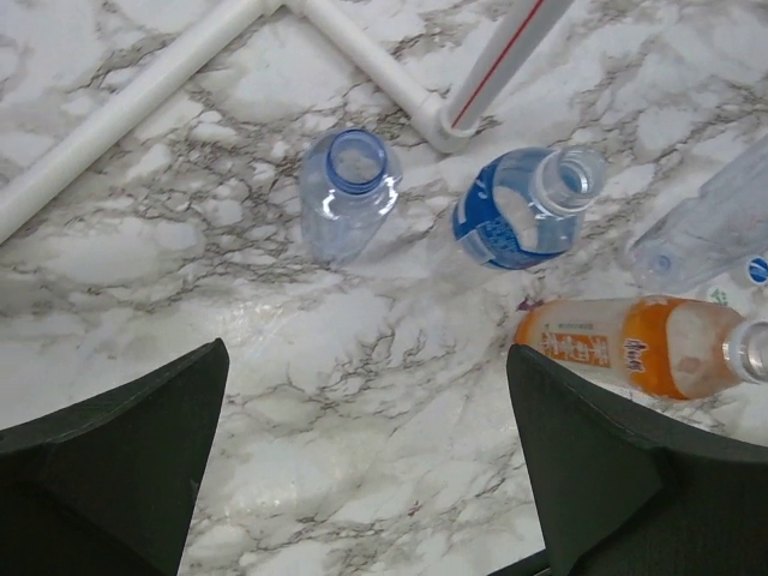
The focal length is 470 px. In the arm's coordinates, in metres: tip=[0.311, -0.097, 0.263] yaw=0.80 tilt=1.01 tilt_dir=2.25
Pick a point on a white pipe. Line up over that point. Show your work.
White pipe: pixel (532, 18)
Going straight down, the gripper lands at: (324, 353)
Error right in the picture ≈ 0.093 m
Error up in the picture ≈ 0.171 m
Picture right, in the arm's axes = (cos(yaw), sin(yaw)) = (cos(0.80), sin(0.80)) = (0.697, 0.717)
Picture up, in the arm's axes = (-sin(yaw), cos(yaw)) = (-0.717, 0.697)
Move = error right × picture right + error up × picture up = 0.093 × (0.697, 0.717) + 0.171 × (-0.717, 0.697) = (-0.058, 0.186) m
Goal = tip + move = (0.311, -0.097) + (-0.058, 0.186) = (0.253, 0.089) m
Length of the move = √((-0.058)² + 0.186²) = 0.195 m
Already lined up (within 0.02 m)? 0.195 ≥ 0.02, so no
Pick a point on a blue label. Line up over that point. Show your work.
Blue label: pixel (484, 233)
Going straight down, the gripper lands at: (324, 353)
Error right in the picture ≈ 0.084 m
Error up in the picture ≈ 0.070 m
Picture right, in the arm's axes = (cos(yaw), sin(yaw)) = (cos(0.80), sin(0.80)) = (0.697, 0.717)
Picture up, in the arm's axes = (-sin(yaw), cos(yaw)) = (-0.717, 0.697)
Move = error right × picture right + error up × picture up = 0.084 × (0.697, 0.717) + 0.070 × (-0.717, 0.697) = (0.008, 0.109) m
Goal = tip + move = (0.311, -0.097) + (0.008, 0.109) = (0.319, 0.012) m
Length of the move = √(0.008² + 0.109²) = 0.109 m
Already lined up (within 0.02 m)? 0.109 ≥ 0.02, so no
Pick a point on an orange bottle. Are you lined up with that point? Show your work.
Orange bottle: pixel (678, 348)
Going straight down, the gripper lands at: (324, 353)
Error right in the picture ≈ 0.173 m
Error up in the picture ≈ 0.002 m
Picture right, in the arm's axes = (cos(yaw), sin(yaw)) = (cos(0.80), sin(0.80)) = (0.697, 0.717)
Picture up, in the arm's axes = (-sin(yaw), cos(yaw)) = (-0.717, 0.697)
Move = error right × picture right + error up × picture up = 0.173 × (0.697, 0.717) + 0.002 × (-0.717, 0.697) = (0.119, 0.125) m
Goal = tip + move = (0.311, -0.097) + (0.119, 0.125) = (0.430, 0.028) m
Length of the move = √(0.119² + 0.125²) = 0.173 m
Lined up (within 0.02 m)? 0.173 ≥ 0.02, so no
